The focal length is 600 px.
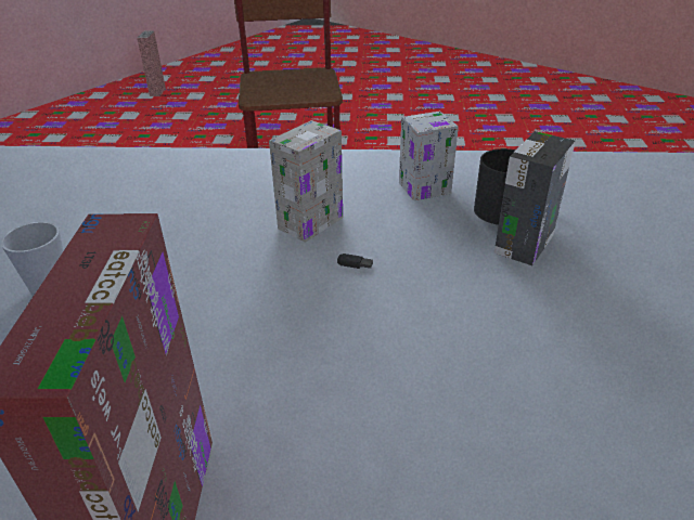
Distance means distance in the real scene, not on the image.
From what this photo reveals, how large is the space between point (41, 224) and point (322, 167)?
40.4cm

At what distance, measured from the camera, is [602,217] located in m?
0.990

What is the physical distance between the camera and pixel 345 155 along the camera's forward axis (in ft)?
3.885

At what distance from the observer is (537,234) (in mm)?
852

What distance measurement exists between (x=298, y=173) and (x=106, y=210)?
1.245 feet

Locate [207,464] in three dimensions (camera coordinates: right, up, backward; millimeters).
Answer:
(-145, -212, -621)

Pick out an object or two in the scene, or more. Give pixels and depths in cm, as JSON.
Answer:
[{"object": "plug", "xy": [354, 261], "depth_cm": 88.2}, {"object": "box", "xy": [532, 196], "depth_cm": 82.6}, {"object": "cup", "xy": [36, 258], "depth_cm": 78.3}]

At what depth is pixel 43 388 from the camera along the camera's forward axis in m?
0.325

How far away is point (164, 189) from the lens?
108.6 centimetres

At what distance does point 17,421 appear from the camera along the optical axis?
1.091 ft

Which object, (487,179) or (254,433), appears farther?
(487,179)

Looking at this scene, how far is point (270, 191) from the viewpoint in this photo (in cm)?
107.4

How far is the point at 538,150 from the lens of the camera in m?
0.828

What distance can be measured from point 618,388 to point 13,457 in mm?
617

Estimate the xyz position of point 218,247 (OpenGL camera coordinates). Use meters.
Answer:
(-0.201, 0.020, -0.935)

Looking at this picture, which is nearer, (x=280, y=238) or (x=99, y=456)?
(x=99, y=456)

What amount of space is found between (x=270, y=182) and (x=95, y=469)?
0.789m
